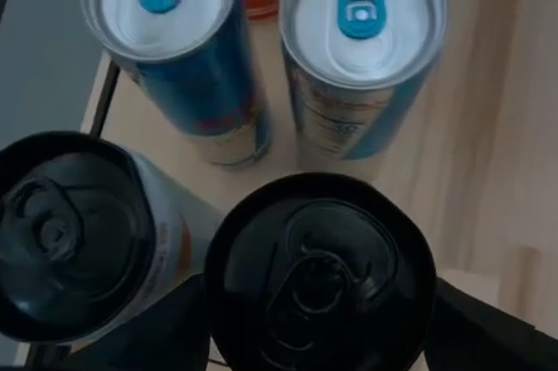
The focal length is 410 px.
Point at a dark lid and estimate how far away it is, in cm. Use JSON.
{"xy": [319, 274], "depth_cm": 9.0}
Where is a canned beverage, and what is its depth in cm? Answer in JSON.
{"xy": [176, 42], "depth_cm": 12.8}
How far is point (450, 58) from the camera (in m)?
0.289
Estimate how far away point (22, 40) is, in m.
1.194
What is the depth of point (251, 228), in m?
0.094
